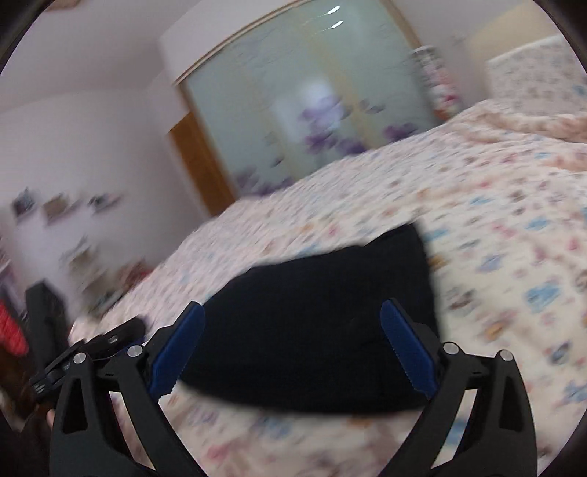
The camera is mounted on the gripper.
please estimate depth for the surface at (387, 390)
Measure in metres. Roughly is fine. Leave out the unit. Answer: 0.13
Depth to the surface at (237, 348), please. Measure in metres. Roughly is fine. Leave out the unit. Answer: 0.23
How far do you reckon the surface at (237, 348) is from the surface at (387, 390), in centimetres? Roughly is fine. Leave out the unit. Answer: 17
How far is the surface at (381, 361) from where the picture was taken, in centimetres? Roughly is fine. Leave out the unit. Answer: 15
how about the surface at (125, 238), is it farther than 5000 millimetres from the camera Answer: No.
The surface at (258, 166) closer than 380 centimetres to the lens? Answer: Yes.
